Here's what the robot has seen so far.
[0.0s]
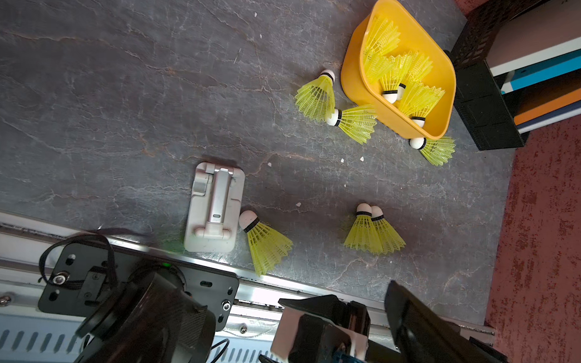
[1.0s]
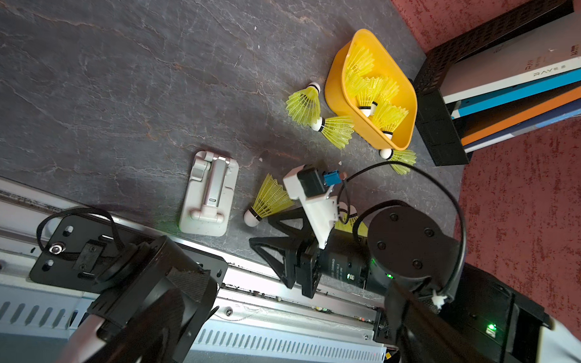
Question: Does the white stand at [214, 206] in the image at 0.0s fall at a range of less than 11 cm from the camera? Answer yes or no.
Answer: no

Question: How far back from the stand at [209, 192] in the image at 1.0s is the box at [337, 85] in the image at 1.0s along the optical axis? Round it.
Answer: The box at [337, 85] in the image at 1.0s sits deeper in the scene than the stand at [209, 192] in the image at 1.0s, by 11 cm.

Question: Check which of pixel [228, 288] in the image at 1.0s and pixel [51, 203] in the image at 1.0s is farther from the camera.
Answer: Seen from the camera, of pixel [228, 288] in the image at 1.0s and pixel [51, 203] in the image at 1.0s the further one is pixel [228, 288] in the image at 1.0s.

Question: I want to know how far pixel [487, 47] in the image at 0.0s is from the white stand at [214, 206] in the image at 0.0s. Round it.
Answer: Between pixel [487, 47] in the image at 0.0s and the white stand at [214, 206] in the image at 0.0s, the distance is 62 cm.

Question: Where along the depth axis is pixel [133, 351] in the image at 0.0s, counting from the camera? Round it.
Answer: In camera coordinates, pixel [133, 351] in the image at 0.0s has a depth of 7 cm.

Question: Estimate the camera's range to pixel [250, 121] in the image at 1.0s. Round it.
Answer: From the lens, pixel [250, 121] in the image at 1.0s is about 35 cm away.

